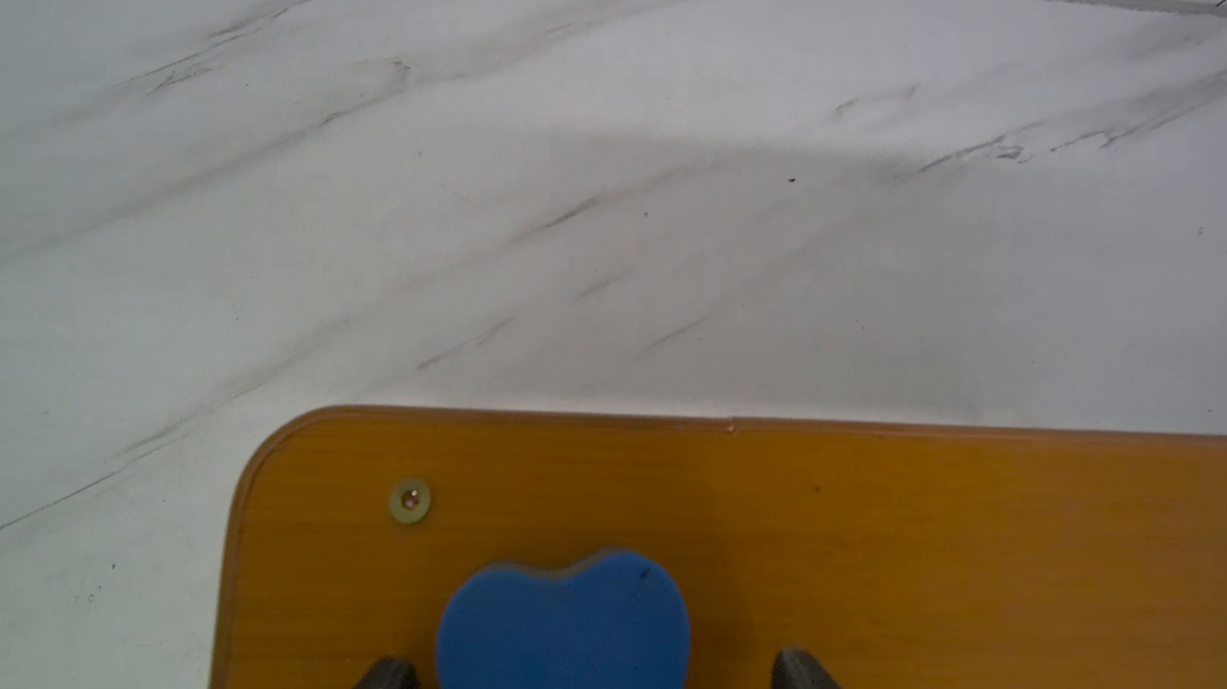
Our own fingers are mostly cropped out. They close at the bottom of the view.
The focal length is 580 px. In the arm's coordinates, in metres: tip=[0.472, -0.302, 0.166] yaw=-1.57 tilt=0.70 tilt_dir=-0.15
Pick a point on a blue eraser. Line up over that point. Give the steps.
Blue eraser: at (562, 617)
Spot straight below the gripper: (578, 677)
Gap right in the picture: about -0.004 m
Gap up in the picture: about 0.012 m
Picture right, in the arm's axes = (cos(yaw), sin(yaw)) = (cos(-1.57), sin(-1.57)) = (0.001, -1.000)
Picture up, in the arm's axes = (-sin(yaw), cos(yaw)) = (1.000, 0.001)
Move = gap right * picture right + gap up * picture up = -0.004 * (0.001, -1.000) + 0.012 * (1.000, 0.001) = (0.012, 0.004) m
New position = tip + move = (0.472, -0.302) + (0.012, 0.004) = (0.484, -0.298) m
Distance to move = sqrt(0.012^2 + 0.004^2) = 0.013 m
Already lined up (within 0.02 m)? 0.013 < 0.02, so yes
